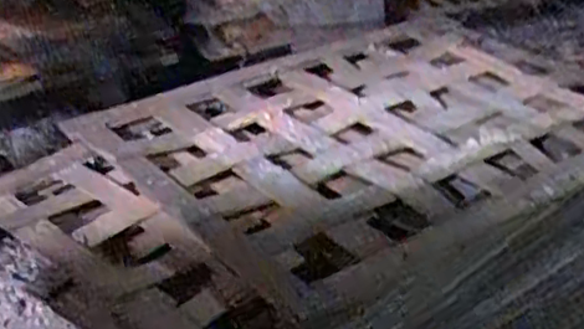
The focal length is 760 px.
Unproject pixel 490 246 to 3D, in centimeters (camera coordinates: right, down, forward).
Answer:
(15.8, 6.6, 61.9)

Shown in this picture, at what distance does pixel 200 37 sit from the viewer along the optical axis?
1093 millimetres

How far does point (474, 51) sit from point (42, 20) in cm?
54.9

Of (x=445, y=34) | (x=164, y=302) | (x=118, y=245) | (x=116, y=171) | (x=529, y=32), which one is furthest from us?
(x=529, y=32)

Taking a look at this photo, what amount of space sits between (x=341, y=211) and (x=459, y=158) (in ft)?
0.448

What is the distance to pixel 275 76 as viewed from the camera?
807 millimetres

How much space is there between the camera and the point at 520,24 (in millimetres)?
1463

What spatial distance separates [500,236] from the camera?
0.621 meters

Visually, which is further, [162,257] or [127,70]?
[127,70]

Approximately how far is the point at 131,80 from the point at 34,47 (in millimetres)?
148

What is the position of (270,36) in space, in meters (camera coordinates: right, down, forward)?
(-0.033, -0.192, 1.140)

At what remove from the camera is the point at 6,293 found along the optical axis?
834mm

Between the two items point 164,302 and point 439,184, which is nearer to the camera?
point 164,302

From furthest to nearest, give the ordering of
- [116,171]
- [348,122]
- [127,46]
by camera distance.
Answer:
1. [127,46]
2. [348,122]
3. [116,171]

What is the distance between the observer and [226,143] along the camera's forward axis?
687 mm

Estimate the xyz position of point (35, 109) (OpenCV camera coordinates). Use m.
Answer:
(-0.362, -0.077, 1.052)

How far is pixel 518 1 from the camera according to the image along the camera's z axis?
4.691 ft

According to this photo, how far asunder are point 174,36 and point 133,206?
19.65 inches

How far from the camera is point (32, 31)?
3.254 feet

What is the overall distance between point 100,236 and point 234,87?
24.3 cm

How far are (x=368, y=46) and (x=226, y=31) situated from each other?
0.987 feet

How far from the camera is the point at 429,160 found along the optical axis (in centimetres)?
68.4
